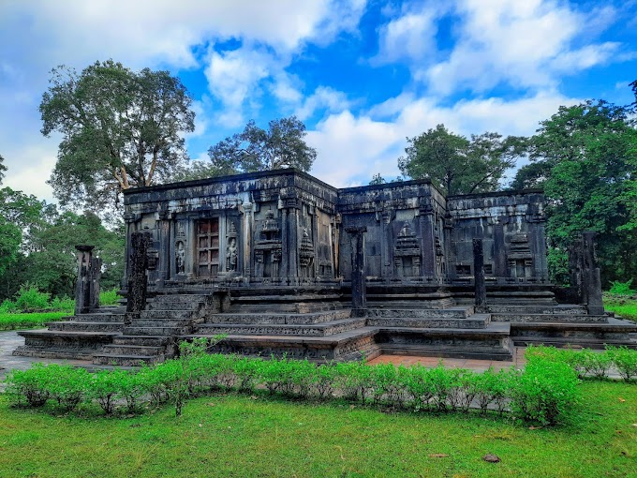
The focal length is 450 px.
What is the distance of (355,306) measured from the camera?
12859 mm

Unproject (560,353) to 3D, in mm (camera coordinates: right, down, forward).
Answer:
(4314, 2044, 8023)

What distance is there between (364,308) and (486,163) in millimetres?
23632

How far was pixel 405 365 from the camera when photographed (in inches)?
381

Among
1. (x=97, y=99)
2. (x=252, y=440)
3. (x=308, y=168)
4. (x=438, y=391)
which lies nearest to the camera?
(x=252, y=440)

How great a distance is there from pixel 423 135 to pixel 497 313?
22607mm

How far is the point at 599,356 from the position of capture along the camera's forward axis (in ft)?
25.4

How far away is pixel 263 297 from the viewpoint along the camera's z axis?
12609 millimetres

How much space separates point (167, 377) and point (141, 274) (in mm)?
5922

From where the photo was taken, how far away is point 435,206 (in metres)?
16.4

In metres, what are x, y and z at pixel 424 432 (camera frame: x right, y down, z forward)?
(1.21, 2.21, 5.14)

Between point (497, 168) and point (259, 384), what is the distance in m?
29.7

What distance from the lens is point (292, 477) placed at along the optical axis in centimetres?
396

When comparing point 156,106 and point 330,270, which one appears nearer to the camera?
point 330,270

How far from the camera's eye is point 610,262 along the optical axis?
27344 mm

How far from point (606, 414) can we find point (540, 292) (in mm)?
11030

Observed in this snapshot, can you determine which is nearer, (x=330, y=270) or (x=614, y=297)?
(x=330, y=270)

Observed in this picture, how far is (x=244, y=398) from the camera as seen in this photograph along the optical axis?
6766 mm

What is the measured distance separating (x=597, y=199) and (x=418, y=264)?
16.4 metres

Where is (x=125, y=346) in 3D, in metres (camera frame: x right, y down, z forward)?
(-4.32, 2.40, 10.06)

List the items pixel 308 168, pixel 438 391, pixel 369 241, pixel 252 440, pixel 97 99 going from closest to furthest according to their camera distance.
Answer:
pixel 252 440 → pixel 438 391 → pixel 369 241 → pixel 97 99 → pixel 308 168

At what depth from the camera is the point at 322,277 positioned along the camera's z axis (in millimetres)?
15219

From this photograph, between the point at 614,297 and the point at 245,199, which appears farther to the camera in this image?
the point at 614,297
